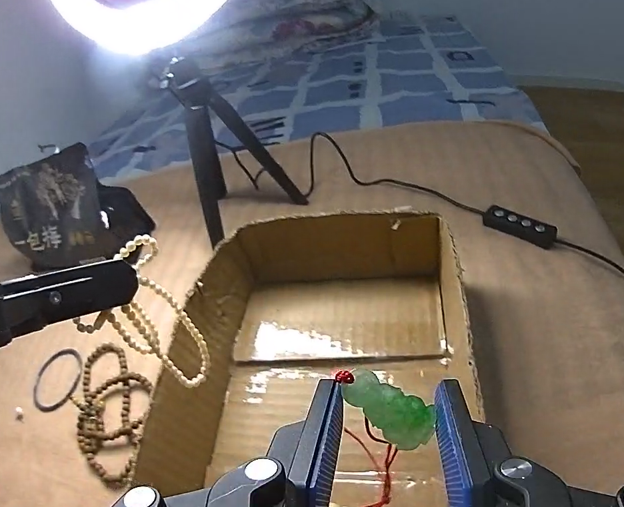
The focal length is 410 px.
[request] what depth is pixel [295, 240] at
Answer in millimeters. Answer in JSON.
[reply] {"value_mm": 316}
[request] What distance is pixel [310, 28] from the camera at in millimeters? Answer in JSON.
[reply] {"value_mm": 987}
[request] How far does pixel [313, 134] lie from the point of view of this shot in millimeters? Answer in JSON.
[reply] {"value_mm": 598}
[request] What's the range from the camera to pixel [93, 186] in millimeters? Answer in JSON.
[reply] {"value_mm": 391}
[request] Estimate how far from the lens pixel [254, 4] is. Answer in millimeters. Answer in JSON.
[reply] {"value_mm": 951}
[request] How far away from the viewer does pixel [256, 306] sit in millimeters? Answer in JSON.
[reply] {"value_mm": 329}
